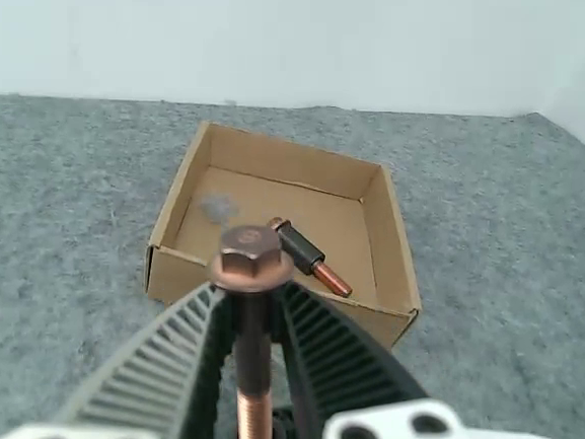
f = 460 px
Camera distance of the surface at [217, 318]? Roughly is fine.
I'd estimate 10 cm.
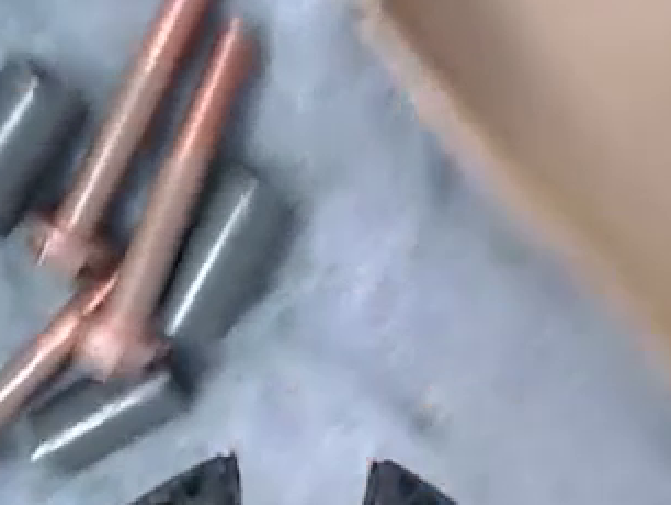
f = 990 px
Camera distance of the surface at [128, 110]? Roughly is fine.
I'd estimate 20 cm.
